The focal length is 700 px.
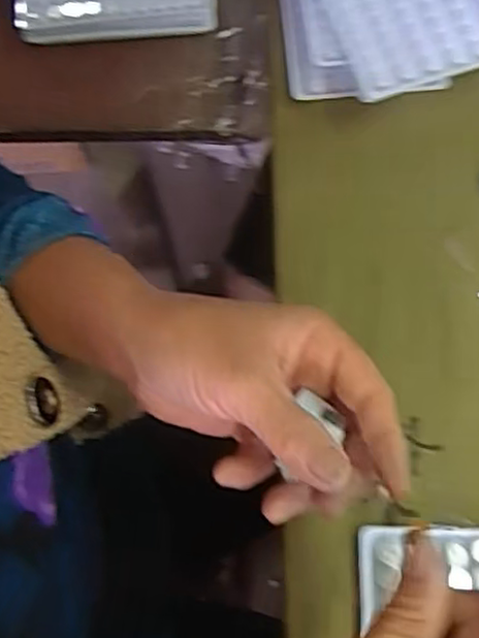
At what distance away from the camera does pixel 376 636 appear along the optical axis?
0.226m

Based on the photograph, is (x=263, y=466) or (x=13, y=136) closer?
(x=263, y=466)

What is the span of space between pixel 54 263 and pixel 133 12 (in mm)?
222

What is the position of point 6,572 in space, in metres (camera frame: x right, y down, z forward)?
(-0.102, 0.111, 0.309)

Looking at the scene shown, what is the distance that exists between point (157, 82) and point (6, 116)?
0.106 m

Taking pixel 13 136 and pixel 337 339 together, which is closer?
pixel 337 339

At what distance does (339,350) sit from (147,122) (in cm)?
26.6

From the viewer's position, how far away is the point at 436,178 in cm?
41.6

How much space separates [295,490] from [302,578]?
0.291ft

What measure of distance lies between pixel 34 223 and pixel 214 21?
0.218 meters

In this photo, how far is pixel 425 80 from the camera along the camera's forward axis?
0.405 meters

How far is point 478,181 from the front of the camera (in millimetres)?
410

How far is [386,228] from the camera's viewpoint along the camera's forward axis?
1.327ft

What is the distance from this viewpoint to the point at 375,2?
417 millimetres

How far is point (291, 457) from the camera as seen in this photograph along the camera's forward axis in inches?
10.72

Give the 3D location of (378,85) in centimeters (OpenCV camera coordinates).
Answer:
(7.9, -13.3, 39.8)

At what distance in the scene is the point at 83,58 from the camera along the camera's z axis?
50.1 cm

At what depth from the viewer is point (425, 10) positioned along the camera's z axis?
41.7 centimetres

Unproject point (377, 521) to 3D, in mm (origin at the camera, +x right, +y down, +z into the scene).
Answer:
(71, 104, 355)

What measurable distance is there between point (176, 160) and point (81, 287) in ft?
3.196
